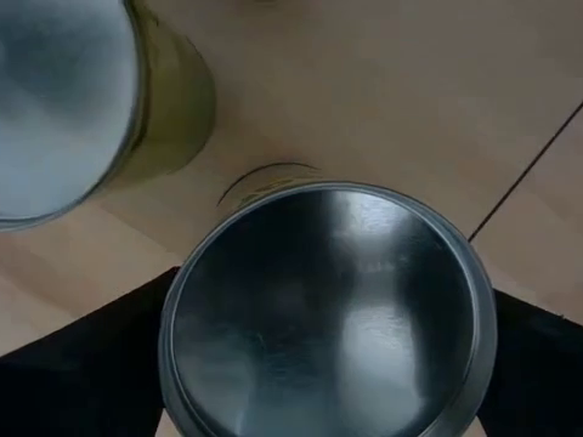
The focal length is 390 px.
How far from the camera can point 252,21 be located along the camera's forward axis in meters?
0.17

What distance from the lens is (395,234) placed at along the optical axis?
7.9 cm

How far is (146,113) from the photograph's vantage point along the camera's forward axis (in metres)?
0.09

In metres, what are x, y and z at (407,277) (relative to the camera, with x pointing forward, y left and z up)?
(0.081, -0.024, -0.012)

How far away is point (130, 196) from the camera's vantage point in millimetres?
183

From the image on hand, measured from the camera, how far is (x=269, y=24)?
16.8 centimetres

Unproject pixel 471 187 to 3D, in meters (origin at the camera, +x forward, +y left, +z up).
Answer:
(0.185, -0.085, 0.014)

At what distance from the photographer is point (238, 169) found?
18.2cm

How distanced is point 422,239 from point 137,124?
0.218ft

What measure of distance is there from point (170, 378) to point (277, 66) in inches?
5.42

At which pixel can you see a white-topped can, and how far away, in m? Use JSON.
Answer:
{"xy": [4, 97], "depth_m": 0.082}

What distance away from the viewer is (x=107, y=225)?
22.9 centimetres

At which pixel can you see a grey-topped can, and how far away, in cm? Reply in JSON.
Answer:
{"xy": [326, 316], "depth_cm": 8.2}

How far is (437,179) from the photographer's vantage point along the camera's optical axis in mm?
184

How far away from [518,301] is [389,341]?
0.03m

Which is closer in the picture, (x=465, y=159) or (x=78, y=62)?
(x=78, y=62)

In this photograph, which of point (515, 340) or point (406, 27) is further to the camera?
point (406, 27)

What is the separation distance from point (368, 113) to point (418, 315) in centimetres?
11.7

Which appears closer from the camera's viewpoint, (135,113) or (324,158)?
(135,113)
